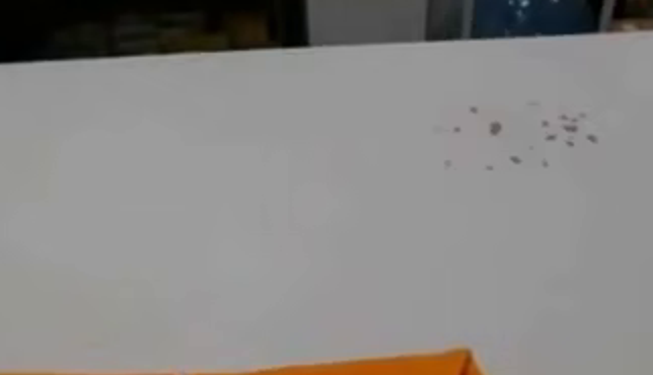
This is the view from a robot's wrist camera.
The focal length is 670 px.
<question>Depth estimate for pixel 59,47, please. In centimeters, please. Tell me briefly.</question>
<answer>Around 201.2 cm.</answer>
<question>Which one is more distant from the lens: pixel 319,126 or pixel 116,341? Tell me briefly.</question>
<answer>Pixel 319,126 is farther.</answer>
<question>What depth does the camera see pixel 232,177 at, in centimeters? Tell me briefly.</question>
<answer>It's about 51.8 cm away.</answer>
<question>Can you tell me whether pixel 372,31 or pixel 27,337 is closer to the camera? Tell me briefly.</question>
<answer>Pretty sure it's pixel 27,337.</answer>
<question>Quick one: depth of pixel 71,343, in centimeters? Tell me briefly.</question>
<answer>39.3 cm from the camera.</answer>
